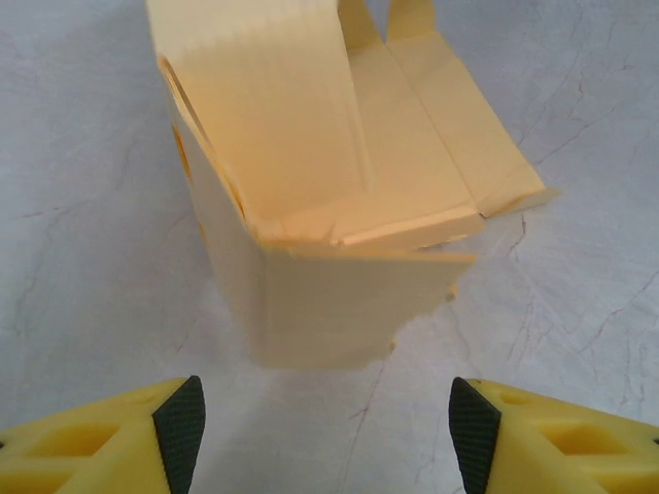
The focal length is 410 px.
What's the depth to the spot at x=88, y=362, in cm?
16.5 centimeters
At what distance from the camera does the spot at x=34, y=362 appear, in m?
0.165 meters
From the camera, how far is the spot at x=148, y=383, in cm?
16.1 centimeters
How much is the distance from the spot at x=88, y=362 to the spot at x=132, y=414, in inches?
4.5 inches
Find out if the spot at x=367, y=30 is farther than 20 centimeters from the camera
yep
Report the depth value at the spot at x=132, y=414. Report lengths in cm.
7.1 centimeters
